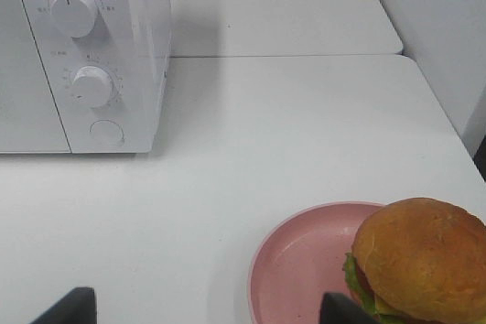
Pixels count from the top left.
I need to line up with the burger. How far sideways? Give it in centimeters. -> right 15.1 cm
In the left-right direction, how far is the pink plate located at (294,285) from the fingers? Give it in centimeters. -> right 7.9 cm
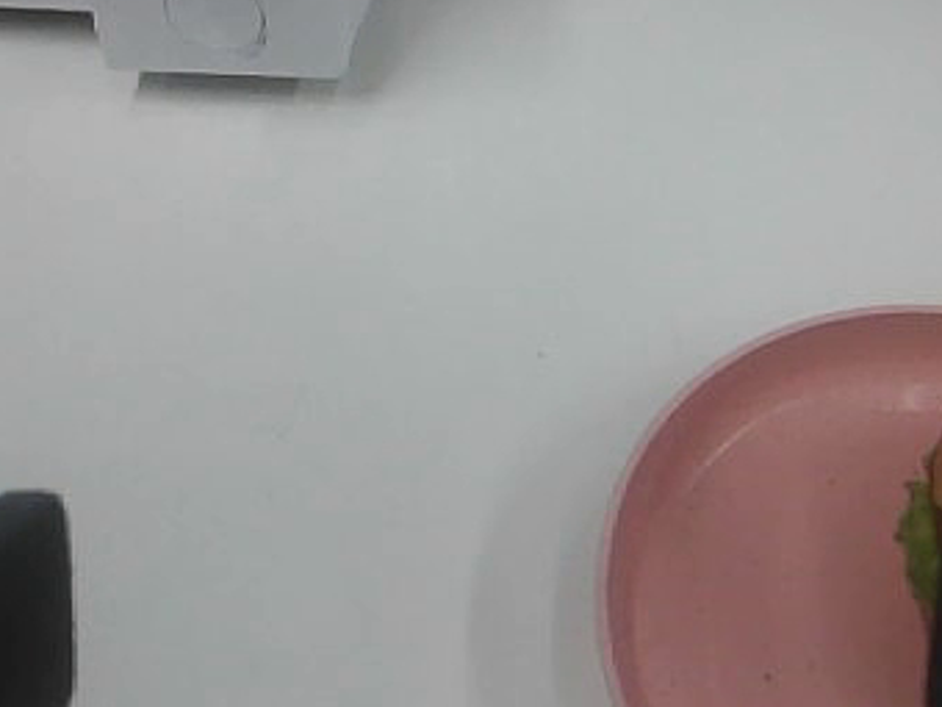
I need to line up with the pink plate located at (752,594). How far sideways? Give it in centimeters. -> right 7.0 cm
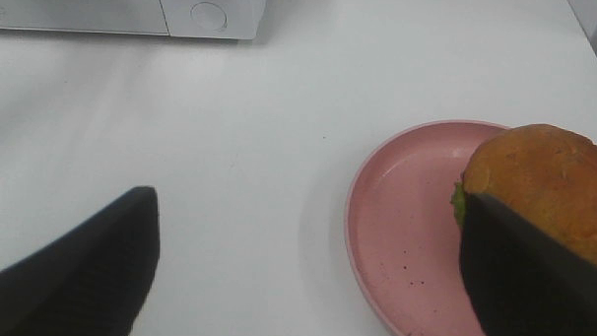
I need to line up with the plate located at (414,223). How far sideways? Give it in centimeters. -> right 8.1 cm
